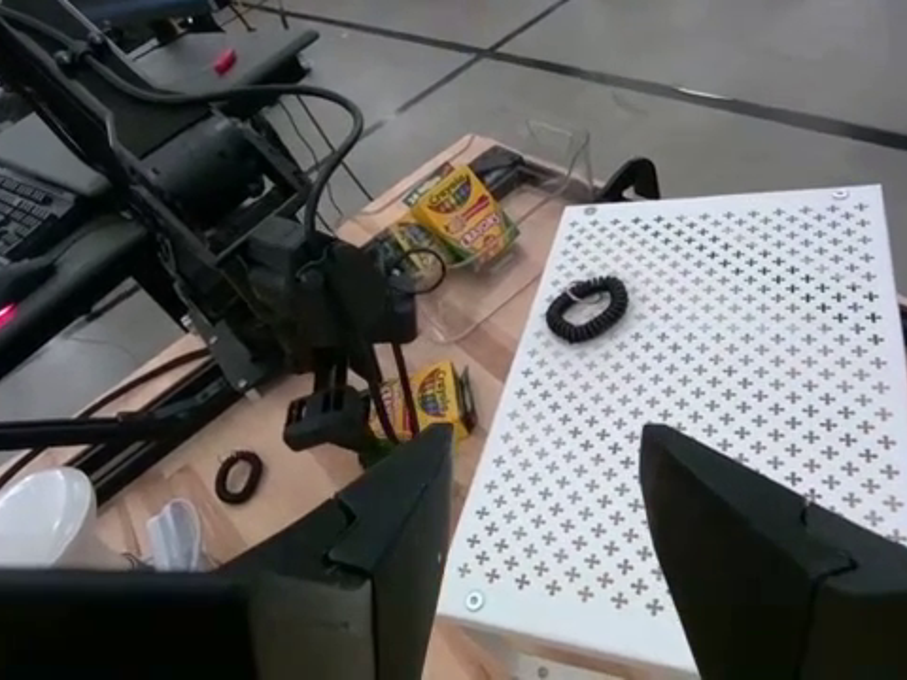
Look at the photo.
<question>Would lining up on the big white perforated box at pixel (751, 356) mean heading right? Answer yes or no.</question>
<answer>Yes.</answer>
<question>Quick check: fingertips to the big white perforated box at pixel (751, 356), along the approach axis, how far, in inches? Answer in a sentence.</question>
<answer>Counting only the direction the gripper points, the big white perforated box at pixel (751, 356) is ahead of the jaw tips by 9.0 in.</answer>
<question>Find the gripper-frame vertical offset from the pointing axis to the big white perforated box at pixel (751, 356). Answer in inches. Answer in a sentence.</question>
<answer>In gripper coordinates, the vertical correction needed to align with the big white perforated box at pixel (751, 356) is 2.9 in down.</answer>
